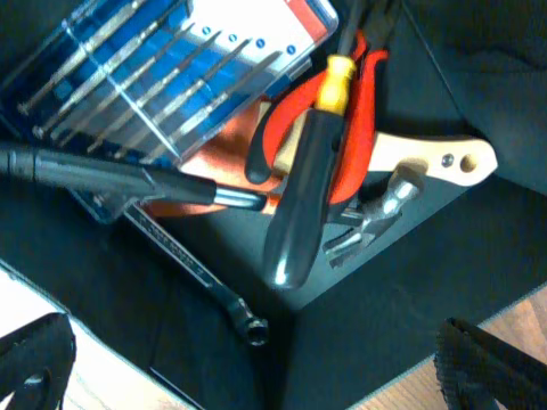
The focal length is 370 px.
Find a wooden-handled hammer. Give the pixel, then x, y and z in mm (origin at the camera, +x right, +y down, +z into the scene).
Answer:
(424, 165), at (73, -19, 184)

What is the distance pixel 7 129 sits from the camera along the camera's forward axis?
0.137 m

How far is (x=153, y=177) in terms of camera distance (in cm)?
13.9

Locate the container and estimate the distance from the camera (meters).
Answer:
(402, 297), 0.188 meters

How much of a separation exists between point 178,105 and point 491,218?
0.529ft

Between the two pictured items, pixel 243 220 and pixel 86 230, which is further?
pixel 243 220

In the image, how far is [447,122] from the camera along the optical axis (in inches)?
7.70

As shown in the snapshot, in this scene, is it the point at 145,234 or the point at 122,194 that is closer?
the point at 122,194

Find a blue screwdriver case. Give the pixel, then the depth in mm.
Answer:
[150, 79], 148 mm

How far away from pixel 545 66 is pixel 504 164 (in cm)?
7.6

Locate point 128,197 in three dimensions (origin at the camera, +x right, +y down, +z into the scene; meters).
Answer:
(-0.061, -0.003, 0.152)

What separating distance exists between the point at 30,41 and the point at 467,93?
18.5 centimetres

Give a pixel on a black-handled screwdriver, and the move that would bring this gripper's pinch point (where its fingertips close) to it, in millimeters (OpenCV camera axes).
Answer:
(304, 195), offset (18, -38, 53)

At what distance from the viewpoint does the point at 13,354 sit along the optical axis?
0.071 meters

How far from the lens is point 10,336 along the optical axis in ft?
0.245

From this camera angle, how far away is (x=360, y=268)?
0.224 meters

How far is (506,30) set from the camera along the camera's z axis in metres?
0.130

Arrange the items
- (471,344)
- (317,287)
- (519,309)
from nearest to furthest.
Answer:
(471,344), (317,287), (519,309)

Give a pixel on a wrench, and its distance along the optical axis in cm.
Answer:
[196,268], 19.5 cm

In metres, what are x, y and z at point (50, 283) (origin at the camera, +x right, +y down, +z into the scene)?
(-0.074, 0.026, 0.119)

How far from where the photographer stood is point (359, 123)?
16.1 centimetres

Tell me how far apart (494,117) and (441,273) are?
0.077 meters
